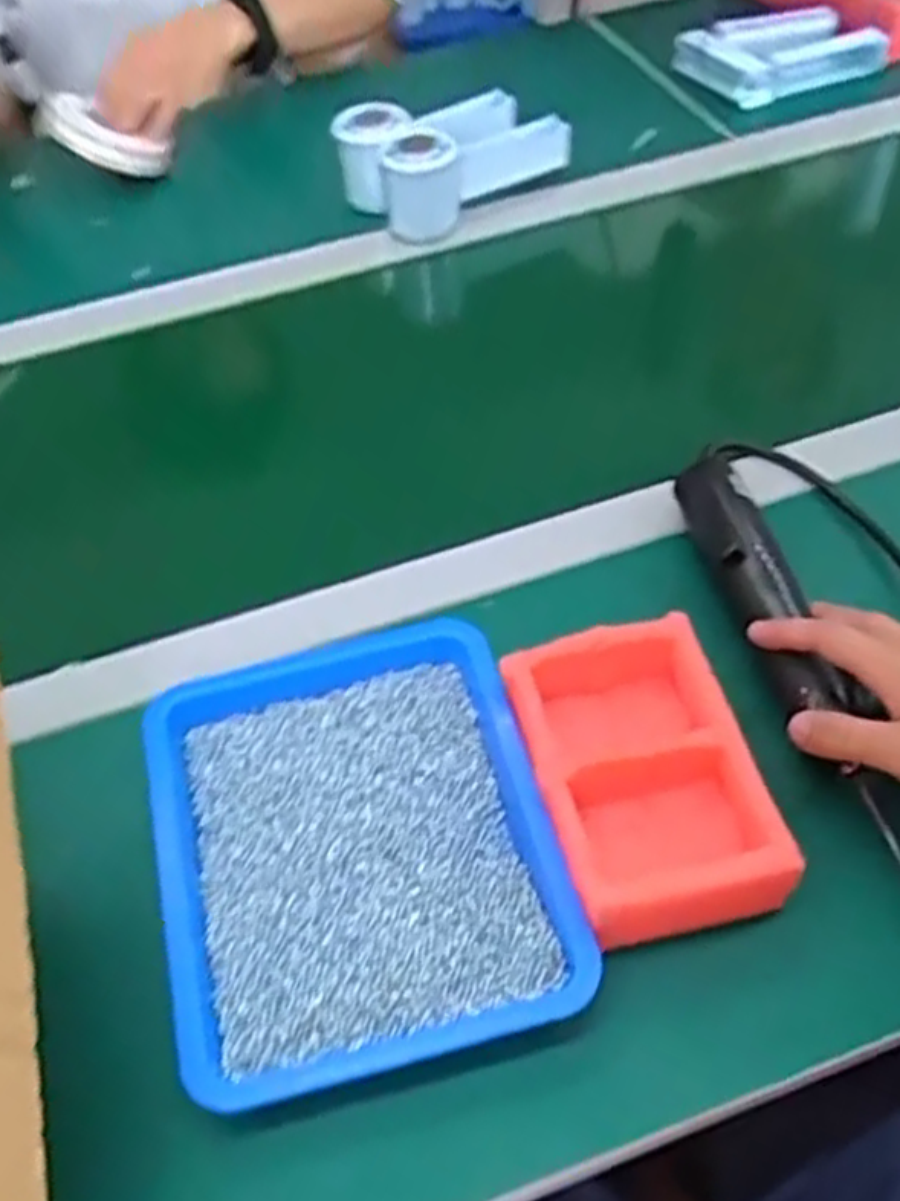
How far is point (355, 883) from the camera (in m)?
0.465
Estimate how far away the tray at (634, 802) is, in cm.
47.4
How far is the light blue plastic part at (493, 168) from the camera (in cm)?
82.2
